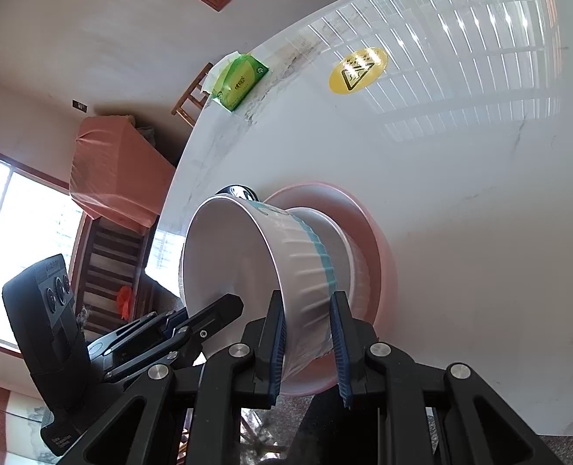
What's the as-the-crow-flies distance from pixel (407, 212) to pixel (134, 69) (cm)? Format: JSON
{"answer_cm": 206.4}
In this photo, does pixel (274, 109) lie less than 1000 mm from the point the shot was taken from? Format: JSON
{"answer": true}
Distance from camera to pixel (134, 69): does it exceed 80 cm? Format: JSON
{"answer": true}
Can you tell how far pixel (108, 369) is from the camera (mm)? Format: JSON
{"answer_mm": 130}
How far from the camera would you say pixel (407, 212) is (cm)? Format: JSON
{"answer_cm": 21.5}
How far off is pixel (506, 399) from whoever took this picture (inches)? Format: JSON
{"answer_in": 4.3}
